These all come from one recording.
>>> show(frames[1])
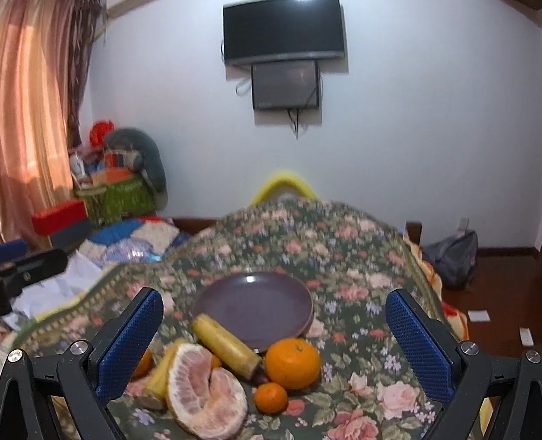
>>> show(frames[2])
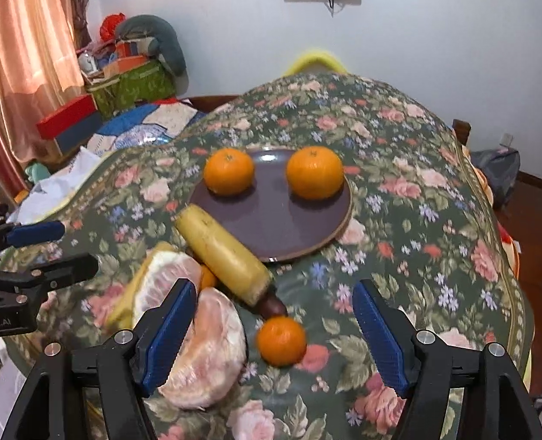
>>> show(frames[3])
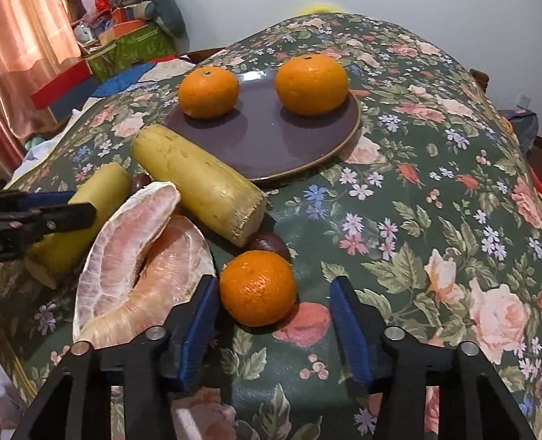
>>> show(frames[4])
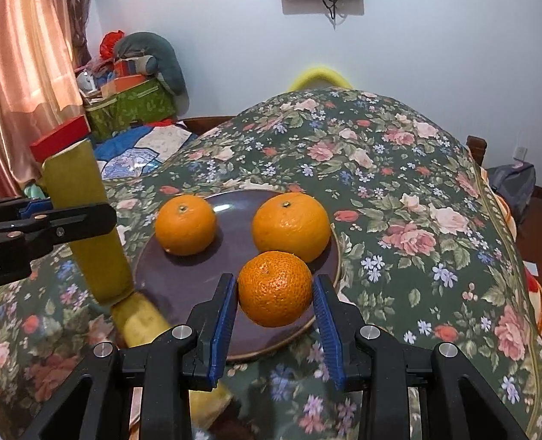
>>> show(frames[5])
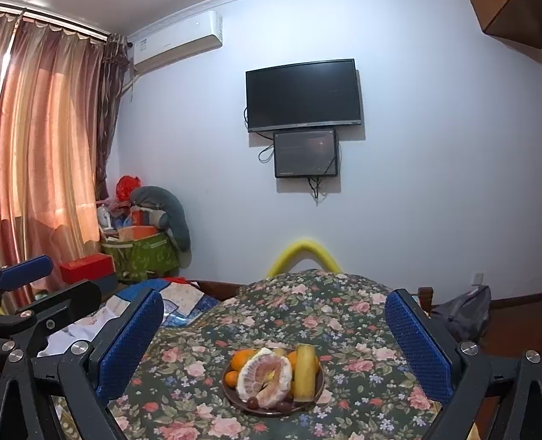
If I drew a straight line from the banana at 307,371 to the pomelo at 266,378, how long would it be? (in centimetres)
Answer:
9
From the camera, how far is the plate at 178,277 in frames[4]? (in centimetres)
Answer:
24
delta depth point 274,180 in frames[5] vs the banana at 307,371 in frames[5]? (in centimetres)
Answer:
135
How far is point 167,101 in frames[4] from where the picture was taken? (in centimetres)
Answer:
156
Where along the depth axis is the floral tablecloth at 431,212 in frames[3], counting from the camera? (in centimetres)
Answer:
16
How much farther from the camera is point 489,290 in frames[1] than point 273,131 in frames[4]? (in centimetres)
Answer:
73
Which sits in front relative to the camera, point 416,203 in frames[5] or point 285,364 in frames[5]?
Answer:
point 285,364 in frames[5]
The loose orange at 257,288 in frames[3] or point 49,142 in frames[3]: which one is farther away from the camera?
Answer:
point 49,142 in frames[3]
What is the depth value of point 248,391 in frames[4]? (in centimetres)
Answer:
15
